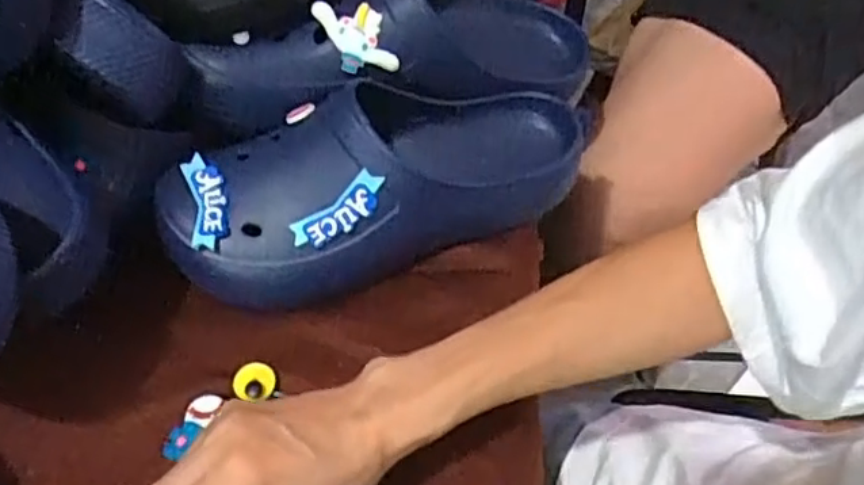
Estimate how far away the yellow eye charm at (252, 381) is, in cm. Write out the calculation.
Edge pixels: (231, 381), (278, 381)
Physical size ≈ 2.8 cm
Apparent size = 278 - 231 = 47 px
Focal length ≈ 800 px
Depth = focal length × physical size / apparent size = 800 × 2.8 / 47 = 47.7 cm
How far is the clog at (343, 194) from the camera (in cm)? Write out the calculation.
Edge pixels: (170, 258), (571, 107)
Physical size ≈ 26.9 cm
Apparent size = √((571 - 170)² + (258 - 107)²) = 428 px
Depth = focal length × physical size / apparent size = 800 × 26.9 / 428 = 50.3 cm
